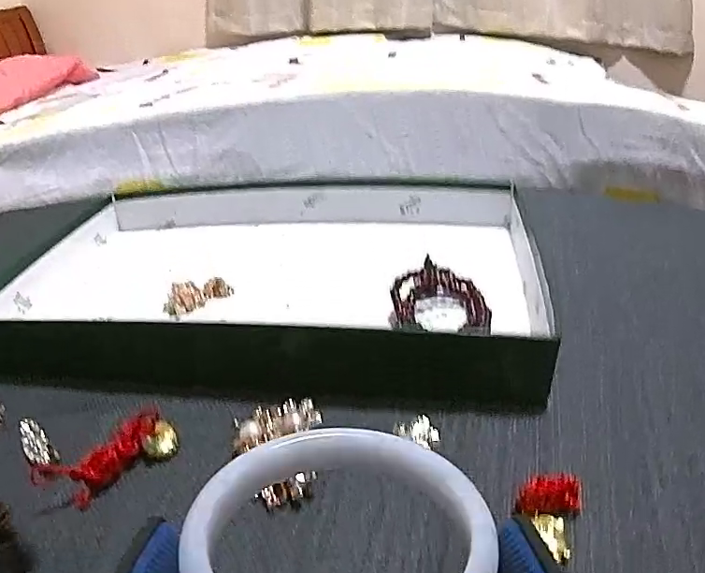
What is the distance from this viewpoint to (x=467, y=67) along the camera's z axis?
33.94 inches

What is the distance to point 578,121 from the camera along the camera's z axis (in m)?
0.574

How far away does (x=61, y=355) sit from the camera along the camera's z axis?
0.899ft

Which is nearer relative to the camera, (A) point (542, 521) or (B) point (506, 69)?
(A) point (542, 521)

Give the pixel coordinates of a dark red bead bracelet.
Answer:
[439, 302]

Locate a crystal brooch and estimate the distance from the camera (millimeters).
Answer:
(39,440), 221 millimeters

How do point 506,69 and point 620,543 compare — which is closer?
point 620,543

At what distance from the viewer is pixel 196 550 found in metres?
0.106

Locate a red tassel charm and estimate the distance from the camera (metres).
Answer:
[549, 504], 0.184 metres

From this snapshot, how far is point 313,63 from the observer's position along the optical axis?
3.583ft

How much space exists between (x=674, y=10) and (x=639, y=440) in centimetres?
198.7

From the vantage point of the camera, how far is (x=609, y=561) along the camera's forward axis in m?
0.166

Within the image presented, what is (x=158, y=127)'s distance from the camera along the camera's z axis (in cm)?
66.6

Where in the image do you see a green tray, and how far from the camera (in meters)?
[248, 368], 0.257 meters

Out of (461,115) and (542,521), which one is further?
(461,115)

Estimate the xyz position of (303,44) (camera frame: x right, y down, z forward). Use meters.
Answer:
(-0.144, -0.749, 1.660)

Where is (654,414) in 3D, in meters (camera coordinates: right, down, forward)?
(0.139, 0.054, 0.234)

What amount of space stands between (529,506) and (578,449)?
4.5cm

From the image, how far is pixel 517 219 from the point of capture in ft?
1.249

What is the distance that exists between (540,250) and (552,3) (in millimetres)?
1635

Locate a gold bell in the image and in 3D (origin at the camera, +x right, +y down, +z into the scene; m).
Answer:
(117,454), at (-0.097, 0.067, 0.216)

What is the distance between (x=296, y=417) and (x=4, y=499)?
0.443 ft
